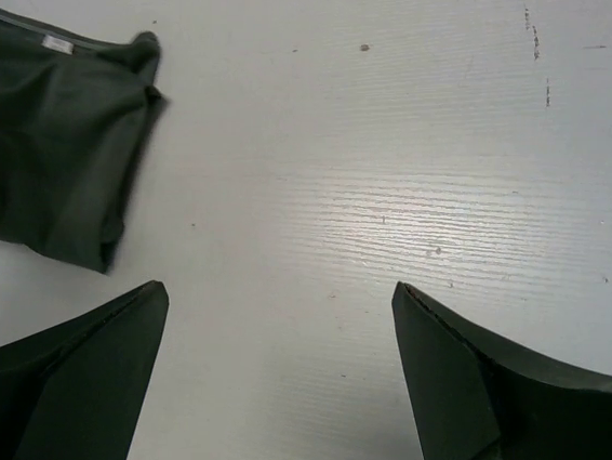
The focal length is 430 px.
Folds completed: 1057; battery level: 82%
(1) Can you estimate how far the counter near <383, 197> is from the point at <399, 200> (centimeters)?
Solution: Approximately 1.1 centimeters.
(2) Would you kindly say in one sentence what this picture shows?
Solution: The picture shows a dark folded cloth on a scuffed white surface, seen from above between the fingers of a black gripper.
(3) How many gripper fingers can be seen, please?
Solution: There are two gripper fingers in view.
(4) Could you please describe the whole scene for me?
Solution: A dark greenish-grey piece of folded fabric with a small pale tag lies at the upper left on a worn white surface. The surface has some small marks and fine lines, and the rest of it is mostly clear. Two black gripper fingers reach in from the bottom corners.
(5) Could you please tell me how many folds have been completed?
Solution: 1057 folds have been completed.
